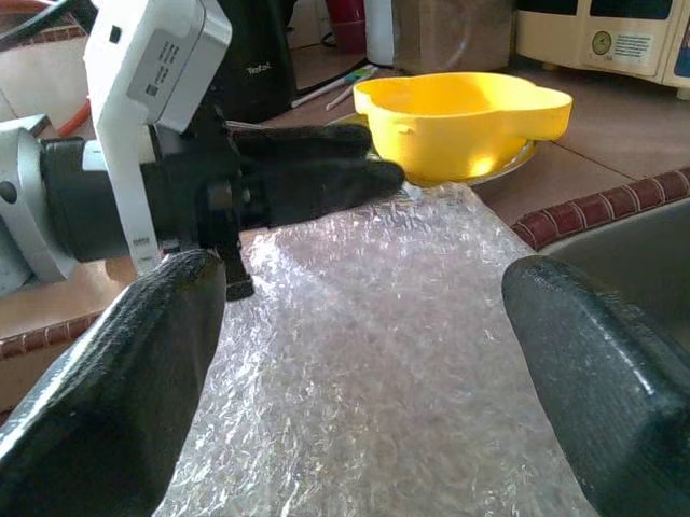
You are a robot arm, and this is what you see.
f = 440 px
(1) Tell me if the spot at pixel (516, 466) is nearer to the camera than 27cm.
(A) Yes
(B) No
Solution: A
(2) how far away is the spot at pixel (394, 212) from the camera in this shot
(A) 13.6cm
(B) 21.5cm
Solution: B
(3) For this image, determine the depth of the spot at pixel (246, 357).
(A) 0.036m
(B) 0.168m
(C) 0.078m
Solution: B
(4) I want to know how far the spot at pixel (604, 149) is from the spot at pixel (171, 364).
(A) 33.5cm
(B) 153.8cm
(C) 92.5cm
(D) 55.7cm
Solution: A
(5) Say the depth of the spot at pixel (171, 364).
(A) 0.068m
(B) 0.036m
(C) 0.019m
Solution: A
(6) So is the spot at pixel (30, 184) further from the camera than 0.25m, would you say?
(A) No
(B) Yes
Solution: A
